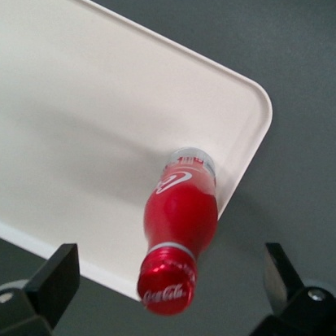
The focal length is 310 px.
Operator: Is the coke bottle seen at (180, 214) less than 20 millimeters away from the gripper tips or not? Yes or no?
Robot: no
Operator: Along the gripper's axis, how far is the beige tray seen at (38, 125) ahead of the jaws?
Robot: approx. 167 millimeters
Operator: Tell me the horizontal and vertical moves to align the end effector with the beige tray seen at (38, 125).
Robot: 142 millimeters left / 48 millimeters up
